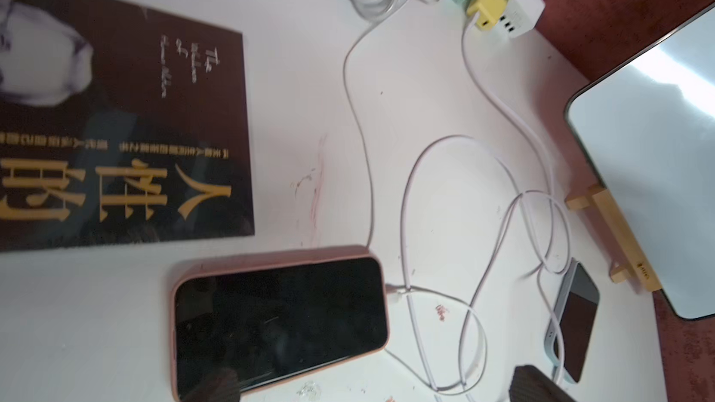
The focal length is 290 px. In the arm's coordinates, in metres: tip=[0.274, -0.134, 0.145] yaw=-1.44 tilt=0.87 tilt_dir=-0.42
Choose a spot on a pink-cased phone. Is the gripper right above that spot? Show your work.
Pink-cased phone: at (278, 318)
Going straight down, the gripper lands at: (276, 334)
Error right in the image ≈ -0.001 m
Error up in the image ≈ 0.009 m
Image right, in the arm's axes = (cos(yaw), sin(yaw)) = (cos(-1.44), sin(-1.44)) = (0.130, -0.991)
Image up, in the arm's axes = (-sin(yaw), cos(yaw)) = (0.991, 0.130)
Move = error right · image right + error up · image up = -0.001 · (0.130, -0.991) + 0.009 · (0.991, 0.130) = (0.009, 0.002) m
Goal = tip + move = (0.274, -0.134) + (0.009, 0.002) = (0.283, -0.132) m
Distance to move = √(0.009² + 0.002²) = 0.009 m
Lined up (within 0.02 m)? 0.009 < 0.02, so yes
